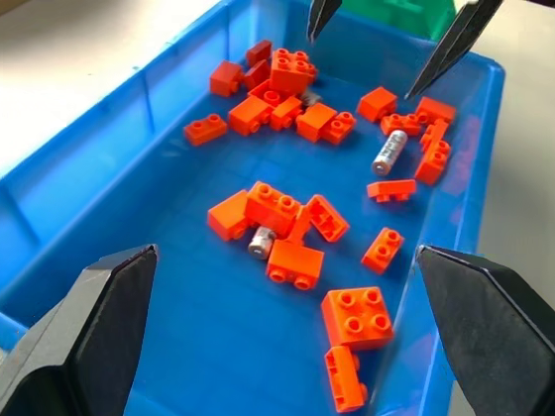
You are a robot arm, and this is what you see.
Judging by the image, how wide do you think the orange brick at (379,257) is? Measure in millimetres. 15 millimetres
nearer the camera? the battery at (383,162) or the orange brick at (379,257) the orange brick
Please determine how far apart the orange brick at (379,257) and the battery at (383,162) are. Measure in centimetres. 8.2 centimetres
